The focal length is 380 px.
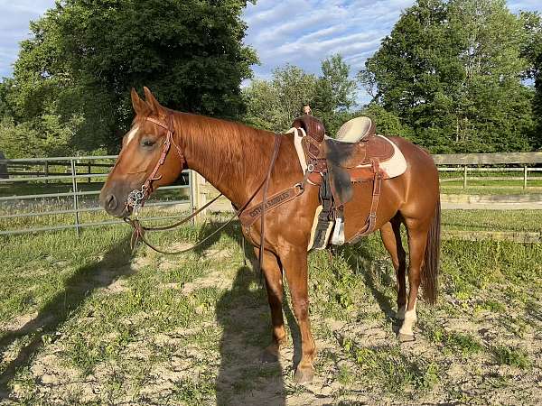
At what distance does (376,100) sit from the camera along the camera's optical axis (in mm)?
33094

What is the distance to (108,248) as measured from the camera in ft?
20.2

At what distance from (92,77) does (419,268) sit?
55.7ft

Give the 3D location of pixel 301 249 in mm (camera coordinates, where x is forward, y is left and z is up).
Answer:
(3000, -237, -364)

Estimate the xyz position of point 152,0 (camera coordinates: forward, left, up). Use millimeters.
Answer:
(15922, 4936, 8427)

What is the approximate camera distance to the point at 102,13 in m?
17.5

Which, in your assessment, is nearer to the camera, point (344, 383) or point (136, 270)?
point (344, 383)

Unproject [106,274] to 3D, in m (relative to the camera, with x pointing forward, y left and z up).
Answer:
(5.29, 2.27, -0.99)

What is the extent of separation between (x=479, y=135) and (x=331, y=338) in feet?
102

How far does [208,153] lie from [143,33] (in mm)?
14669

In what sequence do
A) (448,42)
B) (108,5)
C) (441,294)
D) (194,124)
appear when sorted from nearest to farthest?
(194,124), (441,294), (108,5), (448,42)

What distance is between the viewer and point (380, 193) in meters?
3.51

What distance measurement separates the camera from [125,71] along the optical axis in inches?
665

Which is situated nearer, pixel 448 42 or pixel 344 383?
pixel 344 383

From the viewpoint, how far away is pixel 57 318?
405cm

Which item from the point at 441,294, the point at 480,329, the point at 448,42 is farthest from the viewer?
the point at 448,42

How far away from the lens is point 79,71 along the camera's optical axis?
1961 cm

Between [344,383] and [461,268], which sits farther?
[461,268]

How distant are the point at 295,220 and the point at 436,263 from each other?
1.99 meters

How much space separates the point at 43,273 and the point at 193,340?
289cm

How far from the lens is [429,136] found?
29062 mm

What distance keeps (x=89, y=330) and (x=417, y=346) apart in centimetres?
312

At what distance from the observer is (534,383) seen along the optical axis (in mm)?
2795
